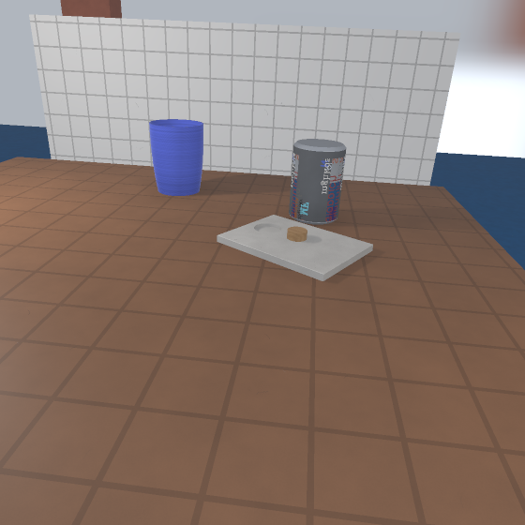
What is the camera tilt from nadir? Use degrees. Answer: 65
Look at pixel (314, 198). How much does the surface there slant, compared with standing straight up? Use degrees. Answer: 0
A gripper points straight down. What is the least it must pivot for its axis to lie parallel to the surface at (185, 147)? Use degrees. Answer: 2
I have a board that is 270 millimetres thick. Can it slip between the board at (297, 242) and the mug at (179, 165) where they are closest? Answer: no
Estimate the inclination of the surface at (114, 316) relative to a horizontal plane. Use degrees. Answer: 0
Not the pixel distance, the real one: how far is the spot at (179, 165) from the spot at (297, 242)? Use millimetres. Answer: 271
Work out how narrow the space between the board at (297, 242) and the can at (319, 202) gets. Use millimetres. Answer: 18
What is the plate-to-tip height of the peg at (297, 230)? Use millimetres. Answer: 11
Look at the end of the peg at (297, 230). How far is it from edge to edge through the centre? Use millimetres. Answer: 26
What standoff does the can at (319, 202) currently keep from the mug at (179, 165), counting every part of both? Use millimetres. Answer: 168
